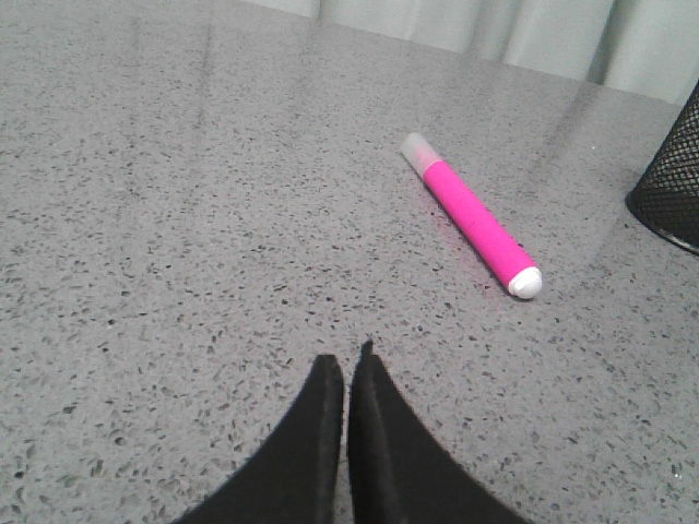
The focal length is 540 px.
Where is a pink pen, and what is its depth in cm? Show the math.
Position in the image: (471, 215)
Edge pixels: (457, 226), (484, 205)
Apparent span = √((484 − 457)² + (226 − 205)²) = 34 px
True span ≈ 1.6 cm
Depth = focal length × true span ÷ apparent span = 540 × 1.6 ÷ 34 = 25.4 cm
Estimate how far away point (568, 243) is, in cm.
28.1
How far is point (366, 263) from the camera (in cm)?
22.9
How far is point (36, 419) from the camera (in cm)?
14.2
